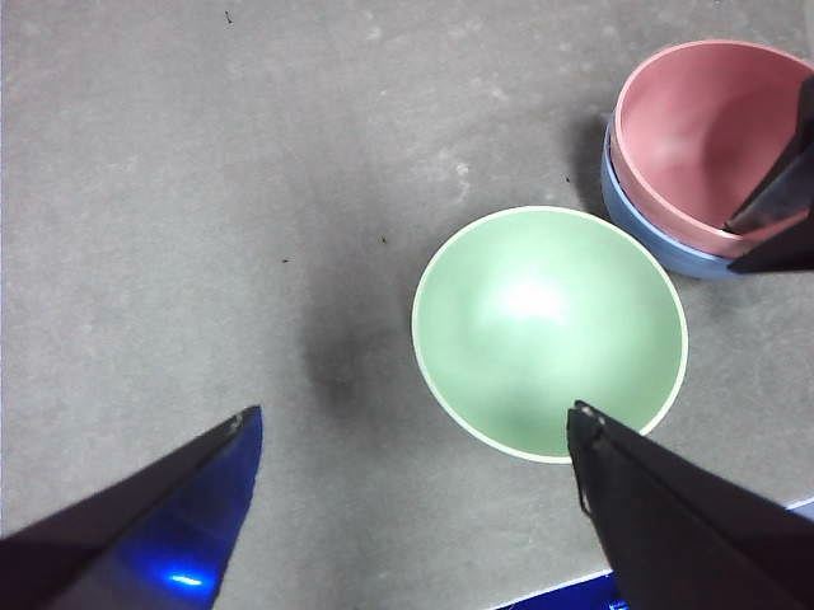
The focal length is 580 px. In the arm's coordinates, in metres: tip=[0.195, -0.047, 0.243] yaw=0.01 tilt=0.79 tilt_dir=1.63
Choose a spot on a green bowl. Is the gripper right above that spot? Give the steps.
Green bowl: at (543, 310)
Spot straight below the gripper: (436, 516)
Error right in the picture ≈ 0.075 m
Error up in the picture ≈ 0.128 m
Picture right, in the arm's axes = (cos(yaw), sin(yaw)) = (cos(0.01), sin(0.01)) = (1.000, 0.010)
Picture up, in the arm's axes = (-sin(yaw), cos(yaw)) = (-0.010, 1.000)
Move = error right × picture right + error up × picture up = 0.075 × (1.000, 0.010) + 0.128 × (-0.010, 1.000) = (0.074, 0.129) m
Target = tip + move = (0.195, -0.047) + (0.074, 0.129) = (0.269, 0.082) m
Distance to move = √(0.074² + 0.129²) = 0.149 m
Lined up (within 0.02 m)? 0.149 ≥ 0.02, so no
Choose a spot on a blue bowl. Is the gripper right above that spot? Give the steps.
Blue bowl: at (682, 259)
Spot straight below the gripper: (436, 516)
Error right in the picture ≈ 0.152 m
Error up in the picture ≈ 0.139 m
Picture right, in the arm's axes = (cos(yaw), sin(yaw)) = (cos(0.01), sin(0.01)) = (1.000, 0.010)
Picture up, in the arm's axes = (-sin(yaw), cos(yaw)) = (-0.010, 1.000)
Move = error right × picture right + error up × picture up = 0.152 × (1.000, 0.010) + 0.139 × (-0.010, 1.000) = (0.151, 0.141) m
Target = tip + move = (0.195, -0.047) + (0.151, 0.141) = (0.346, 0.094) m
Distance to move = √(0.151² + 0.141²) = 0.207 m
Lined up (within 0.02 m)? 0.207 ≥ 0.02, so no
